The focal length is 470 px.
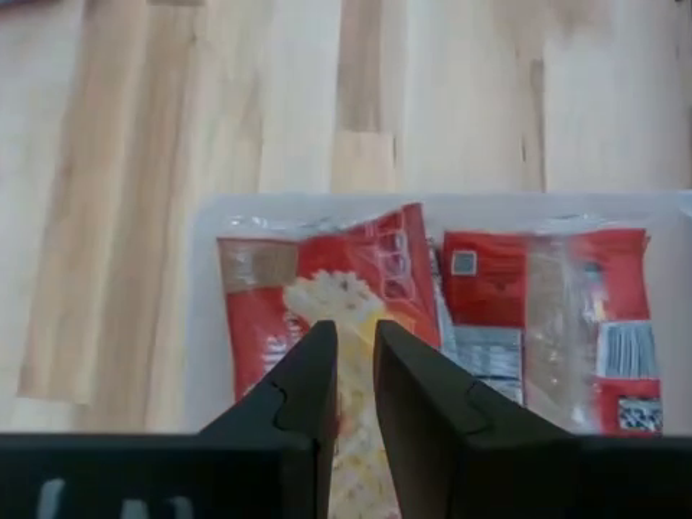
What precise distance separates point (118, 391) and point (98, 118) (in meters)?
0.173

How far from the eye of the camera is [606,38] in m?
0.326

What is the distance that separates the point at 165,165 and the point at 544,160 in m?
0.237

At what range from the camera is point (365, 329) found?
0.211 m

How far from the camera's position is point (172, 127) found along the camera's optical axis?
11.32 inches

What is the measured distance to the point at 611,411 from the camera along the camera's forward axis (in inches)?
8.95

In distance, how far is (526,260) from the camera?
240 mm

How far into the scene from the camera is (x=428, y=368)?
7.9cm

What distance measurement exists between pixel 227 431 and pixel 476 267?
19.7 centimetres

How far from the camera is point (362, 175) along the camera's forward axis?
0.947 ft

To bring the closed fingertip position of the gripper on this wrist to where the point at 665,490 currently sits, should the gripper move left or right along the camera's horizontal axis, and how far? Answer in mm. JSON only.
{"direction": "right", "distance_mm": 22}

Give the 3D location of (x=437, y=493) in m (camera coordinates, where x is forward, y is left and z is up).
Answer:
(0.067, -0.013, -0.034)

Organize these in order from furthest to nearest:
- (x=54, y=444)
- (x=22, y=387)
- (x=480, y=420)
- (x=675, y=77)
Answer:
1. (x=675, y=77)
2. (x=22, y=387)
3. (x=480, y=420)
4. (x=54, y=444)

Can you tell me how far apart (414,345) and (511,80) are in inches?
10.99

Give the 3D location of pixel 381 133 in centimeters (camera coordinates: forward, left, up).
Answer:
(29.9, -2.2, 8.1)

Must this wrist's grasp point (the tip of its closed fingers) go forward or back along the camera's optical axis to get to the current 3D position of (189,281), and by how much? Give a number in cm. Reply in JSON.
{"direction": "forward", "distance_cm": 14.7}

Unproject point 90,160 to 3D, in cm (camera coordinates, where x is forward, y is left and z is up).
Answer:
(27.6, 16.0, 6.2)

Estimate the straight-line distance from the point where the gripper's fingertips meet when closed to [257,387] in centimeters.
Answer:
4.2

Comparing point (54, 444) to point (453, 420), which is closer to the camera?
point (54, 444)

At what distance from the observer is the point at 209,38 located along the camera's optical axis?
0.310m

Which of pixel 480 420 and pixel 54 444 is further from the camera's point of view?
pixel 480 420

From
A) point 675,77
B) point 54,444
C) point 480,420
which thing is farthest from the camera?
point 675,77

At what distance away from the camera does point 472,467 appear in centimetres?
5.6

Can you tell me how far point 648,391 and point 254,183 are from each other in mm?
232

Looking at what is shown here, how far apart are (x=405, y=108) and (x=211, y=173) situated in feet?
0.434

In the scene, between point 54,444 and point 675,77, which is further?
point 675,77

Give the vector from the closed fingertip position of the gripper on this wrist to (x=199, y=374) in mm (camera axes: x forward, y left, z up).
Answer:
(132, 80, -42)
